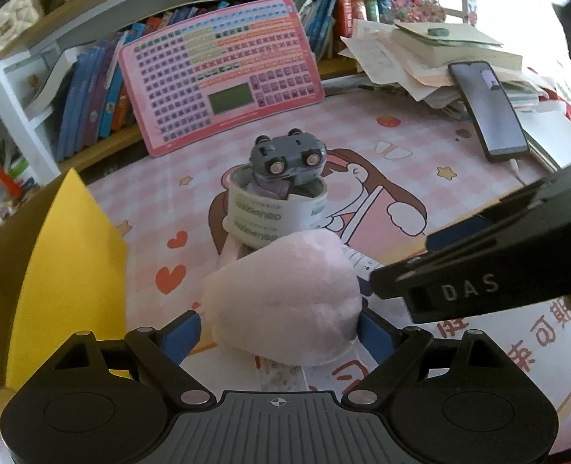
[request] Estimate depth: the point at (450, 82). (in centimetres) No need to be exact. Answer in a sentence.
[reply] Along the camera's viewing axis, the point at (450, 82) is 32 cm out.
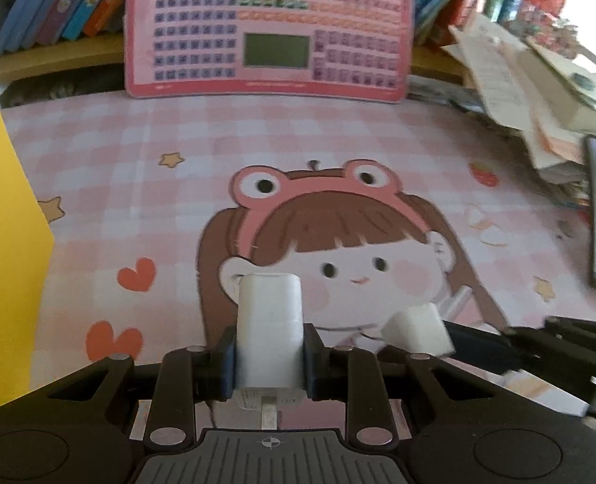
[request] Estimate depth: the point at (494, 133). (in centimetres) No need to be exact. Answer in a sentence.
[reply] Along the camera's viewing axis, the point at (494, 133) is 40 cm out.
